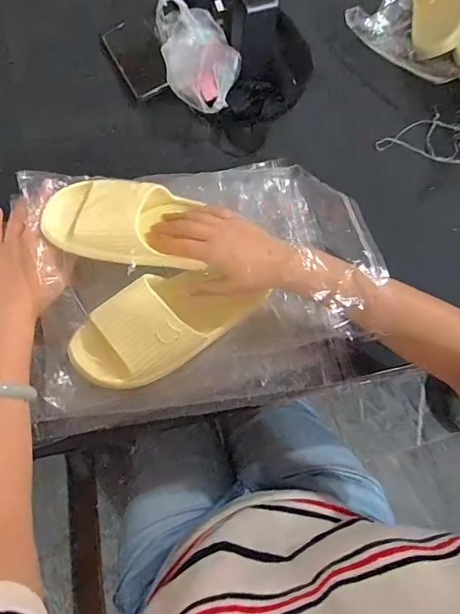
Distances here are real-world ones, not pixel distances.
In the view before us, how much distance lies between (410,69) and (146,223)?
0.466 meters

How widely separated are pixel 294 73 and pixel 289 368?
45.7cm

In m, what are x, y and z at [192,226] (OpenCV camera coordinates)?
(-0.041, -0.087, 0.459)

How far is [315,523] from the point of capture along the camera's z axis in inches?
17.85

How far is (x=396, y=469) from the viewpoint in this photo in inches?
49.72

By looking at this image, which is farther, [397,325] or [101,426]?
[101,426]

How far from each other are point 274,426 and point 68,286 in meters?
0.365

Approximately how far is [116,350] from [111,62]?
0.481 meters

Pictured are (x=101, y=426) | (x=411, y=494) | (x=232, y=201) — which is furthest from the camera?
(x=411, y=494)

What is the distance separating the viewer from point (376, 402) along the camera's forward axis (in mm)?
1291

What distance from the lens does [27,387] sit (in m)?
0.420

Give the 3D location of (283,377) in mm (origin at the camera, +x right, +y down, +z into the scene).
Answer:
(60, 79, 497)

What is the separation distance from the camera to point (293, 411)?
679 mm

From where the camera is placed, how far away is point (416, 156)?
25.00 inches

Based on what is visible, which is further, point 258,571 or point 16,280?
point 16,280

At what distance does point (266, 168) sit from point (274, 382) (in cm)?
28.9

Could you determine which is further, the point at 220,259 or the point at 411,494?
the point at 411,494

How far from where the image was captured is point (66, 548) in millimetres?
1143

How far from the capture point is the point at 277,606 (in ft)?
0.957

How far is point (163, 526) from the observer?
1.994 ft

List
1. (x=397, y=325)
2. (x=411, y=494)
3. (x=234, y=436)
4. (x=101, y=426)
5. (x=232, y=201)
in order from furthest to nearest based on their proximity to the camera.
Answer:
1. (x=411, y=494)
2. (x=234, y=436)
3. (x=232, y=201)
4. (x=101, y=426)
5. (x=397, y=325)

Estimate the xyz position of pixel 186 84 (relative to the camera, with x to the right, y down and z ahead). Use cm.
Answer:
(-6.3, -32.2, 59.9)

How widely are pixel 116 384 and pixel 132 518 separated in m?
0.254
